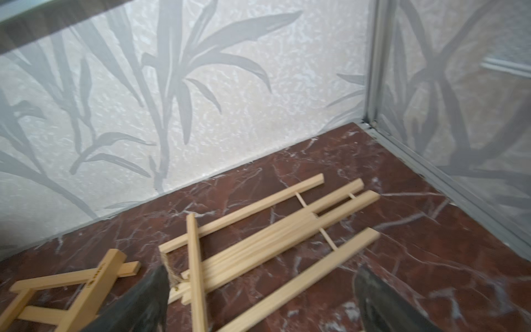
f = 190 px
> Is the small easel seen at 70,319 still farther away than 5 centimetres along the line the tool tip is pointing?
Yes
> Looking at the wrist camera feed, what's the up/down separation between the small easel seen at 70,319 and the gripper's pointing line?
Down 22.8 centimetres
> How far to the side of the end effector does the small easel seen at 70,319 lie?
Left 28.4 centimetres
